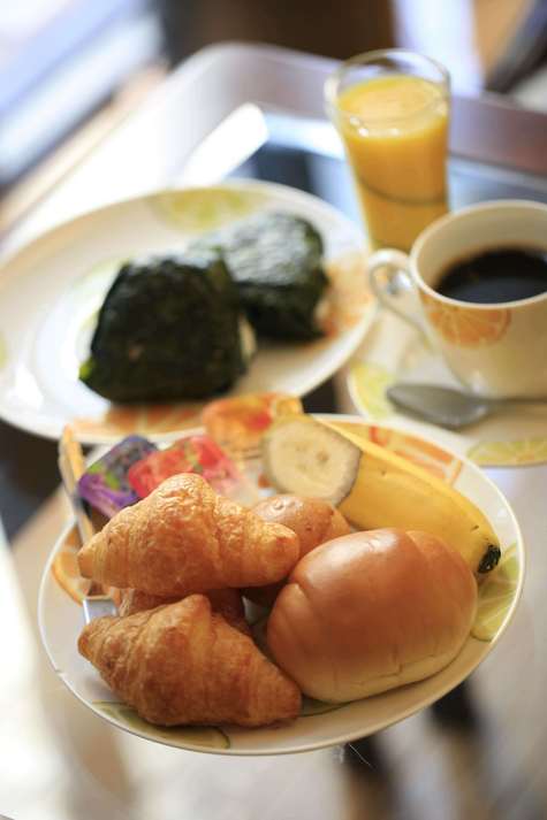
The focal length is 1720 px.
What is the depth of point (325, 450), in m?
0.79
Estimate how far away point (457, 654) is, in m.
0.69
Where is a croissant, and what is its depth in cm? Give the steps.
Location: (189, 666)
Opposite edges: (83, 634), (299, 703)
Apparent size = sqrt((299 - 83)^2 + (703 - 634)^2) = 227 px
Physical size ≈ 8.9 cm
Depth = focal length * physical size / apparent size = 1720 * 8.9 / 227 = 67.4 cm
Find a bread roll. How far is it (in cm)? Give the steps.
Location: (371, 614)
Opposite edges: (272, 653), (472, 575)
Apparent size = sqrt((472 - 272)^2 + (653 - 575)^2) = 215 px
Physical size ≈ 8.4 cm
Depth = focal length * physical size / apparent size = 1720 * 8.4 / 215 = 67.2 cm
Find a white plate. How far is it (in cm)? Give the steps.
Location: (311, 723)
Opposite edges: (93, 710), (522, 561)
Apparent size = sqrt((522 - 93)^2 + (710 - 561)^2) = 454 px
Physical size ≈ 18.2 cm
Depth = focal length * physical size / apparent size = 1720 * 18.2 / 454 = 69.0 cm
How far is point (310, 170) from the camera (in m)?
1.10
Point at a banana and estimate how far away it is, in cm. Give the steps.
Location: (375, 487)
Opposite edges: (265, 436), (500, 551)
Apparent size = sqrt((500 - 265)^2 + (551 - 436)^2) = 262 px
Physical size ≈ 11.7 cm
Depth = focal length * physical size / apparent size = 1720 * 11.7 / 262 = 76.8 cm
